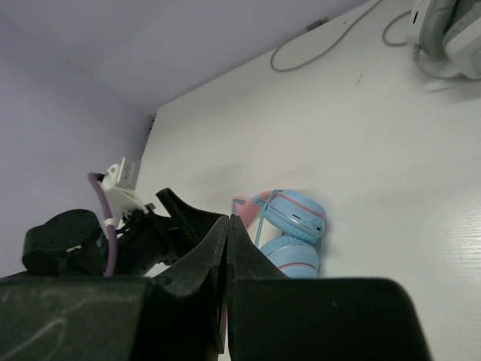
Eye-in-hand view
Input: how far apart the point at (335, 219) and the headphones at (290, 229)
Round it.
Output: ~0.08 m
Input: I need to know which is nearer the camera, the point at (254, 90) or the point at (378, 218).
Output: I'd say the point at (378, 218).
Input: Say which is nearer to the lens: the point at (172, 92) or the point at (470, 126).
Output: Closer: the point at (470, 126)
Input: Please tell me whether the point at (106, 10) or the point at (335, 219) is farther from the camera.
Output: The more distant is the point at (106, 10).
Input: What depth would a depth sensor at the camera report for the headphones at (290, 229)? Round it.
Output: Around 0.38 m.
